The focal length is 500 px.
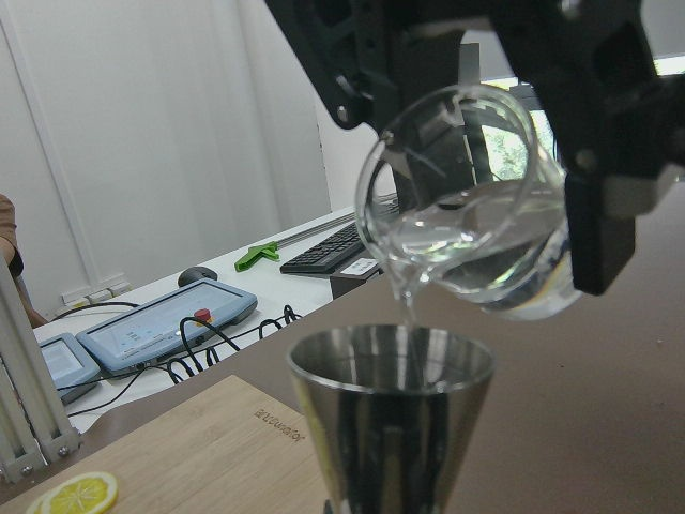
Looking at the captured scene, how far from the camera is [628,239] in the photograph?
12.7 centimetres

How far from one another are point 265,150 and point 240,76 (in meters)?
0.371

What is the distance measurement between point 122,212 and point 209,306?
1671 mm

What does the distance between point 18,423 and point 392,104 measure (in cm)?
48.6

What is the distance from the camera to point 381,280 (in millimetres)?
803

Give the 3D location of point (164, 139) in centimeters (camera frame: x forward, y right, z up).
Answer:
(251.1, -90.1, 60.6)

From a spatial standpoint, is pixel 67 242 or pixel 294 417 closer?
pixel 294 417

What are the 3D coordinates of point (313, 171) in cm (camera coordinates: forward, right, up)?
(241.6, -14.5, 42.7)

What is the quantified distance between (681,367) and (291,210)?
2.225 meters

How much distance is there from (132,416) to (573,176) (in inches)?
21.02

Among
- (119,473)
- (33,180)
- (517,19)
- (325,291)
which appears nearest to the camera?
(517,19)

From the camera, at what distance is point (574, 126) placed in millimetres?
109

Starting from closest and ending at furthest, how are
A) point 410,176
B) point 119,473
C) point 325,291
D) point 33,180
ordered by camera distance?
point 410,176 → point 119,473 → point 325,291 → point 33,180

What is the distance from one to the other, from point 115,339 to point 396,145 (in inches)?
35.86

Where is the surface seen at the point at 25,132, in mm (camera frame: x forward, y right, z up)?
(2086, -1337, 537)

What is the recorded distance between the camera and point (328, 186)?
7.855ft

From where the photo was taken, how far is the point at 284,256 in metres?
1.306

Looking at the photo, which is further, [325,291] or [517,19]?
[325,291]

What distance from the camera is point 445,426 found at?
99mm

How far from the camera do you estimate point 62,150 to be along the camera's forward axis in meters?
2.196

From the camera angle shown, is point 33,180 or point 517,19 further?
point 33,180

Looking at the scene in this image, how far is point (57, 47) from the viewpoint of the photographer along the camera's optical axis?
2126mm

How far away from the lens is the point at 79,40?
2.184 meters
